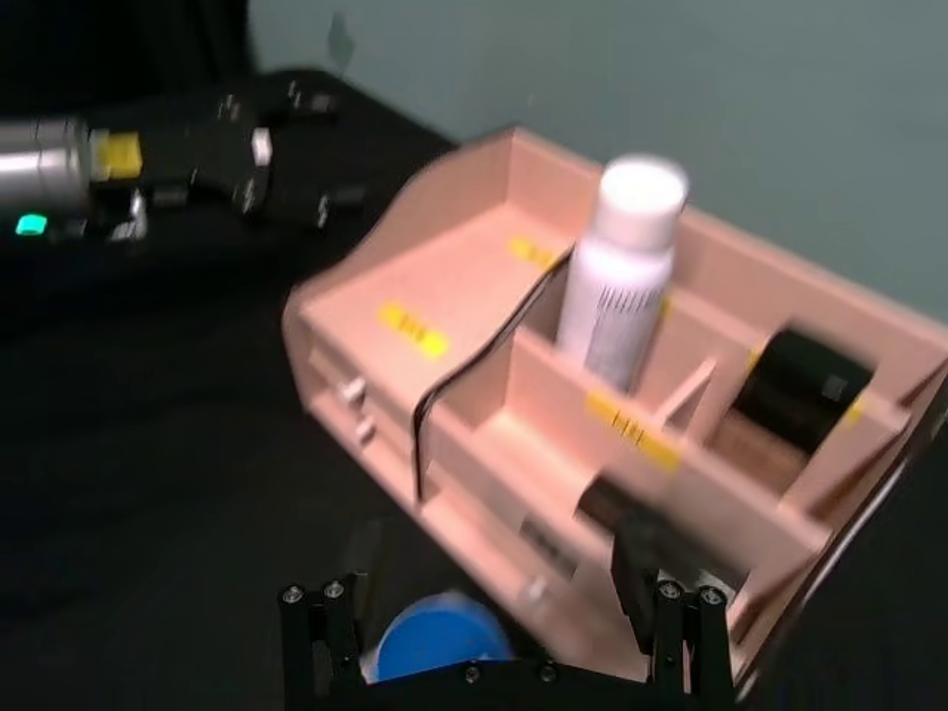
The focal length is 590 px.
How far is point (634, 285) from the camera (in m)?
0.242
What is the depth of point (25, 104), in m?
0.771
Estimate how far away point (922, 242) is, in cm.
38.2
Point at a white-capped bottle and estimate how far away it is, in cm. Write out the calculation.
Location: (619, 265)
Opposite edges: (573, 255), (667, 282)
Span in pixels = sqrt((667 - 573)^2 + (282 - 255)^2) = 98 px
True span ≈ 4.1 cm
Distance from the camera = focal length * true span / span in pixels = 590 * 4.1 / 98 = 24.7 cm
